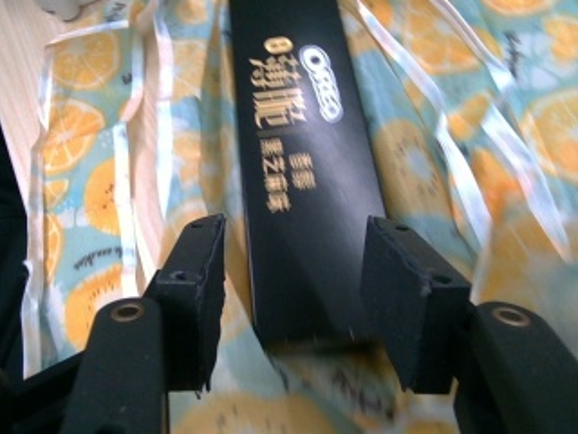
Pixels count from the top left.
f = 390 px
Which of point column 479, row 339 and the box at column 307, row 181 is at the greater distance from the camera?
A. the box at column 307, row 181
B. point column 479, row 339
A

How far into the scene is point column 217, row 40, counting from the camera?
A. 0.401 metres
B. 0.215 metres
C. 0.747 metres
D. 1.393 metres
B

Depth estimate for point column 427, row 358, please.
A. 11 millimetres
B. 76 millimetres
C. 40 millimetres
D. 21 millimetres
B

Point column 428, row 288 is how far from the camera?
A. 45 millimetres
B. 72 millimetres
B

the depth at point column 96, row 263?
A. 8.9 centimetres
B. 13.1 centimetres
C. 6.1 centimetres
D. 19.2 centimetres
D

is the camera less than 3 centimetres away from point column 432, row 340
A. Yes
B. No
B

